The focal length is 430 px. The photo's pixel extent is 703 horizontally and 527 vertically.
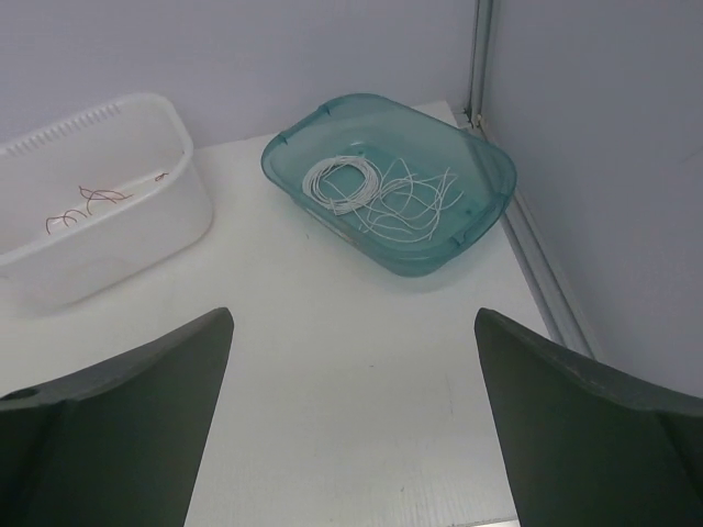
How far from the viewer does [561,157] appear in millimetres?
563

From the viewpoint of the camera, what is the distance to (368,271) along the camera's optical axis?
2.025ft

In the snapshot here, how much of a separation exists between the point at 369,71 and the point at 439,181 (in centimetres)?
26.0

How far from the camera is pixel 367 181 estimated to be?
0.72 meters

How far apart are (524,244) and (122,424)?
618mm

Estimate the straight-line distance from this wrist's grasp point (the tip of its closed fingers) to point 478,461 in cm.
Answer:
38.1

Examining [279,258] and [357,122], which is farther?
[357,122]

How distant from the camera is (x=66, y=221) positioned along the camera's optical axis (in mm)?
762

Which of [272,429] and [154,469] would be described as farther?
[272,429]

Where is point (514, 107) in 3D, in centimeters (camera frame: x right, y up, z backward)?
(26.2, 26.3, -68.9)

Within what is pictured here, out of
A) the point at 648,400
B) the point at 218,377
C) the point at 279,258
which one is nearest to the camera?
the point at 648,400

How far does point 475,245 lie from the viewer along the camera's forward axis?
2.024 feet

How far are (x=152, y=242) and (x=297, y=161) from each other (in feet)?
0.88

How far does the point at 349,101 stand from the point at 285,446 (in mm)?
561

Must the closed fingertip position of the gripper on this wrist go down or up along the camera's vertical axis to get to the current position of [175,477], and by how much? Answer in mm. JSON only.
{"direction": "down", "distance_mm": 33}

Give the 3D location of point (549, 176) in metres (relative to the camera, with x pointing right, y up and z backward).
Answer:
(0.280, 0.133, -0.607)

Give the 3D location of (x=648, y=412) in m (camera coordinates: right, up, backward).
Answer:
(0.043, -0.021, -0.061)

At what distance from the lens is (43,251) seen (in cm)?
54.1

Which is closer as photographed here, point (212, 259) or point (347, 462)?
point (347, 462)

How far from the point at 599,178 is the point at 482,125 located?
1.280 feet

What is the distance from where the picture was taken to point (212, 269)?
2.169ft

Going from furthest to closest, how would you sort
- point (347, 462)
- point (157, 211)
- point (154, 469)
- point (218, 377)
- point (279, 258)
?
point (279, 258), point (157, 211), point (347, 462), point (218, 377), point (154, 469)

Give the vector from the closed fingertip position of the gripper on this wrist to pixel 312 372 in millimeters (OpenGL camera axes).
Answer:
(-49, -112, -388)

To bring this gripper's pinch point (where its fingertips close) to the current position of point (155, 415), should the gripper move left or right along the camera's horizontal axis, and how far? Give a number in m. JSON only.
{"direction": "left", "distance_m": 0.042}

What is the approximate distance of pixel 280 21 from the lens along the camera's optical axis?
0.69 meters

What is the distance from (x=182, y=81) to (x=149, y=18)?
0.353ft

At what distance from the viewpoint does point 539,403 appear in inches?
3.79
